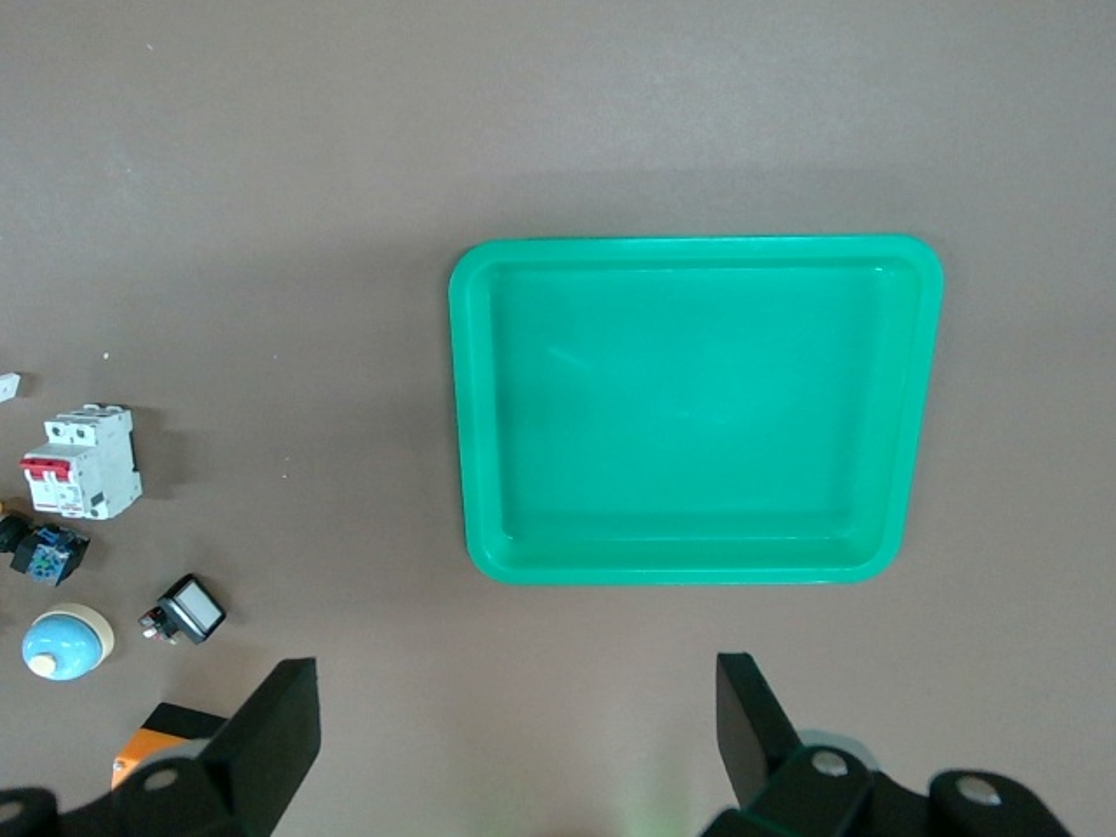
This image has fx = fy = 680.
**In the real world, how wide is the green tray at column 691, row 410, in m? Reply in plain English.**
Side to side, the width of the green tray at column 691, row 410 is about 0.334 m.

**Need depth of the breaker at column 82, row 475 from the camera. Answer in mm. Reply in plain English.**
The z-distance from the camera to the breaker at column 82, row 475 is 473 mm.

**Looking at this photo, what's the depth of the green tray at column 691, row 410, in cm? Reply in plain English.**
In this image, the depth of the green tray at column 691, row 410 is roughly 50.8 cm.

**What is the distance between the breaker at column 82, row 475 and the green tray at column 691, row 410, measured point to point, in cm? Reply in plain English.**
The segment joining the breaker at column 82, row 475 and the green tray at column 691, row 410 has a length of 44.0 cm.

